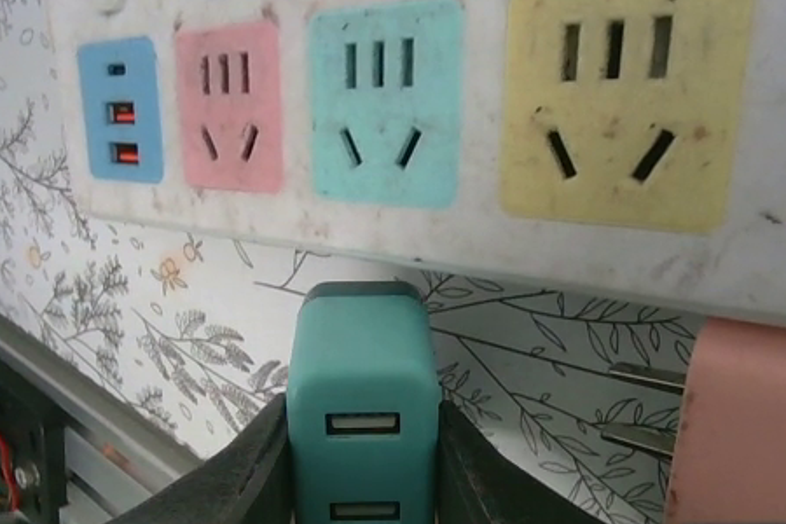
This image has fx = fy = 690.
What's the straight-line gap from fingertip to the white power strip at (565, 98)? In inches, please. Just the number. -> 3.1
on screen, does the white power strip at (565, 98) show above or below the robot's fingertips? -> above
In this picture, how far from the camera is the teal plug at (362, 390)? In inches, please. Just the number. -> 4.5
